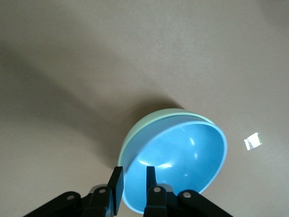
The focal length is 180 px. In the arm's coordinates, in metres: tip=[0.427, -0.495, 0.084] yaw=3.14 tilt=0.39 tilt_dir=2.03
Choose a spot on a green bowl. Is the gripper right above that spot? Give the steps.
Green bowl: at (143, 123)
Where the gripper would land: (126, 128)
Gap right in the picture ≈ 0.017 m
Gap up in the picture ≈ 0.032 m
Picture right, in the arm's axes = (cos(yaw), sin(yaw)) = (cos(3.14), sin(3.14)) = (-1.000, 0.002)
Picture up, in the arm's axes = (-sin(yaw), cos(yaw)) = (-0.002, -1.000)
Move = gap right × picture right + gap up × picture up = 0.017 × (-1.000, 0.002) + 0.032 × (-0.002, -1.000) = (-0.017, -0.032) m
Target = tip + move = (0.427, -0.495) + (-0.017, -0.032) = (0.410, -0.527) m
Length of the move = √((-0.017)² + (-0.032)²) = 0.036 m
Lined up (within 0.02 m)? 0.036 ≥ 0.02, so no
